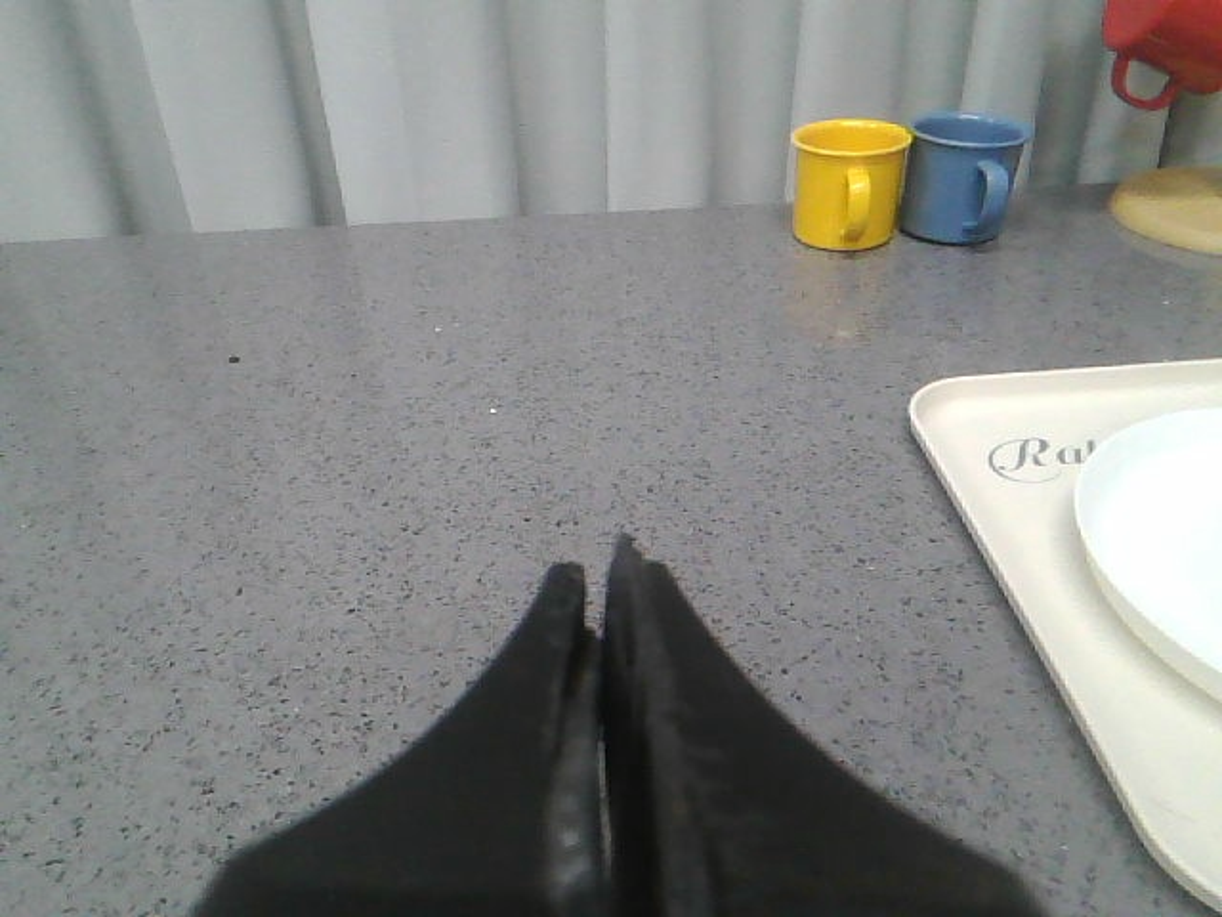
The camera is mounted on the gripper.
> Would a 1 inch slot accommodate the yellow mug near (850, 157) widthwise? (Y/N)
N
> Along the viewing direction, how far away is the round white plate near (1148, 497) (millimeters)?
around 374 millimeters
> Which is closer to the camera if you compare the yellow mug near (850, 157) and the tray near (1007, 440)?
the tray
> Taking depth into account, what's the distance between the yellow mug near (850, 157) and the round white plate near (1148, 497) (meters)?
around 0.291 meters
